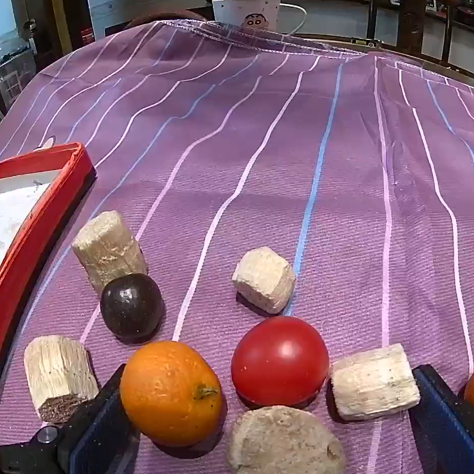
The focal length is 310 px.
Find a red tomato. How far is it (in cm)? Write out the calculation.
Pixel: (279, 360)
Opposite edges: (230, 362), (329, 360)
Apparent span = sqrt((329 - 230)**2 + (362 - 360)**2) = 99 px
Real span ~ 3.2 cm
Depth = focal length * real span / apparent span = 310 * 3.2 / 99 = 10.0 cm
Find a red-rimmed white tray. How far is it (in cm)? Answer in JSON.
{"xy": [21, 259], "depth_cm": 12.0}
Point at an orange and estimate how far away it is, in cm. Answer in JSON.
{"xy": [171, 393], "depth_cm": 8.1}
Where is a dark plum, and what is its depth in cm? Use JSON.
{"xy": [130, 306], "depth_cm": 11.0}
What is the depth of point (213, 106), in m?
0.247
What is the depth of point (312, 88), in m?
0.274
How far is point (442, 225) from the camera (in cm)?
15.3
